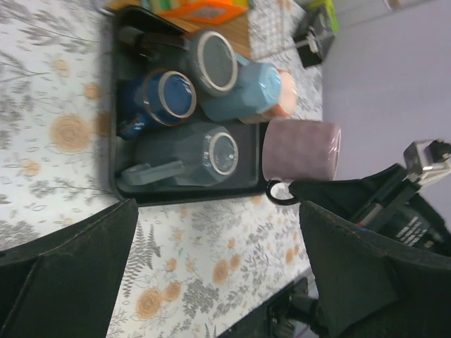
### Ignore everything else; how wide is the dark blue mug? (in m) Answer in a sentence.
I'd estimate 0.058 metres.

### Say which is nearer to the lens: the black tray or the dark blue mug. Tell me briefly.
The dark blue mug.

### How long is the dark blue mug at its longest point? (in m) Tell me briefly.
Probably 0.086 metres.

